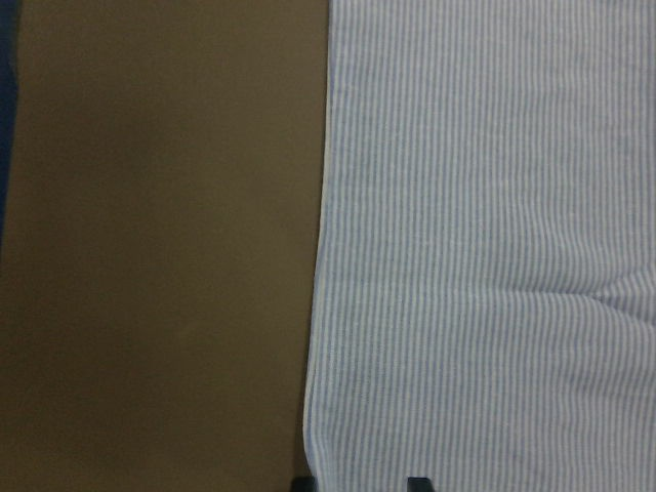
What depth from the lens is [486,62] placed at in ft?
0.60

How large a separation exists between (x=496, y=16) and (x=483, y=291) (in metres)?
0.11

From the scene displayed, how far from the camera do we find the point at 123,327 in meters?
0.16

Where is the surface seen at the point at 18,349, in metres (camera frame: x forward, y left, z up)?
(0.154, 0.101, -0.033)

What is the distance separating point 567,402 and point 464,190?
0.09m

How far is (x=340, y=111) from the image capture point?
175 millimetres

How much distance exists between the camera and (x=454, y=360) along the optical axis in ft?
0.56

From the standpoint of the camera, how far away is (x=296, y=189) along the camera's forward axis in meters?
0.17

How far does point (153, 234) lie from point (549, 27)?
0.17 m

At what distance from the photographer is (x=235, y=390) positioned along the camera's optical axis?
0.527 feet

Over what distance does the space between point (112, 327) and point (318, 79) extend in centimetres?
11.3

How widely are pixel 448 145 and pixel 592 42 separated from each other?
0.08 meters

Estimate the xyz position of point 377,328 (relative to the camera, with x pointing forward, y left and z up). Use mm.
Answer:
(168, -17, -28)

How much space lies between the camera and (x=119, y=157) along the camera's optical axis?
0.17 meters

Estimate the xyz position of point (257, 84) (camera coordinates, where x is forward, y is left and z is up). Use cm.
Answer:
(17.3, 2.6, 6.0)

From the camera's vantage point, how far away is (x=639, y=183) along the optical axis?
0.606 feet

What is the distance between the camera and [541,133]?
18.3 cm

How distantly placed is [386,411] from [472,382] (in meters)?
0.03

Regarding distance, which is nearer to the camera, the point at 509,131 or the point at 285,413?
the point at 285,413
